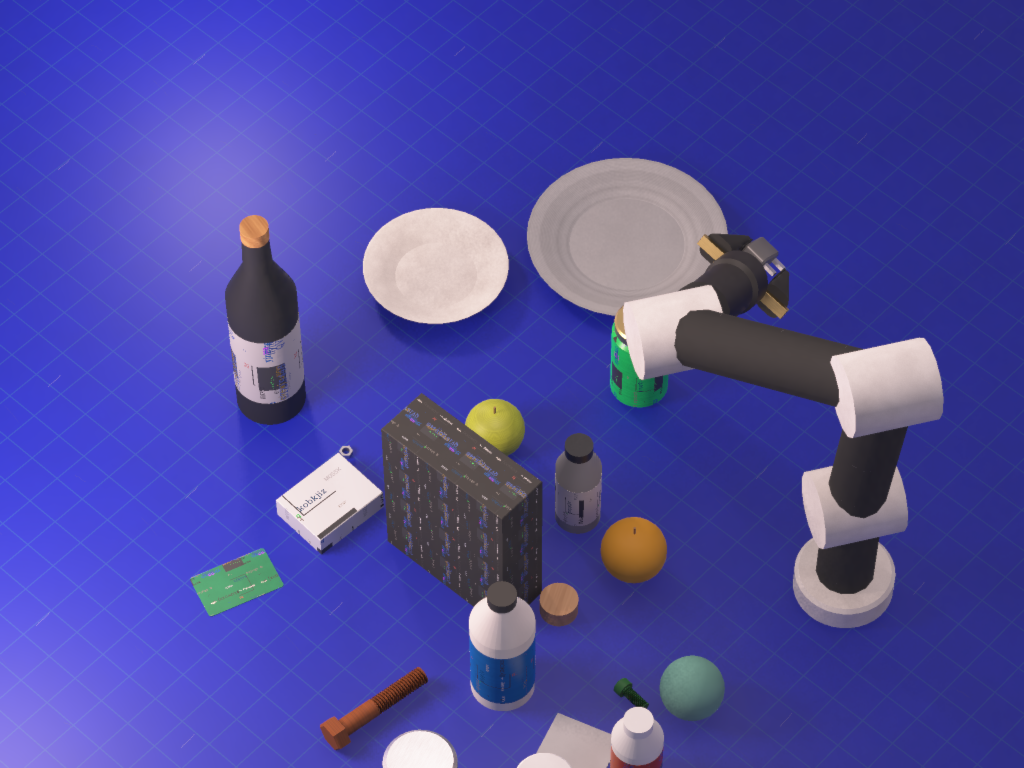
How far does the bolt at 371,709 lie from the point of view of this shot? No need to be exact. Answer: Maybe 3.6 meters.
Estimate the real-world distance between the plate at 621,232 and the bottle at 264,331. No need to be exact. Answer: It's about 0.5 meters.
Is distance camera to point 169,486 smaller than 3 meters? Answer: No.
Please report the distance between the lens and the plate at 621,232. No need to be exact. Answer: Approximately 4.0 meters.
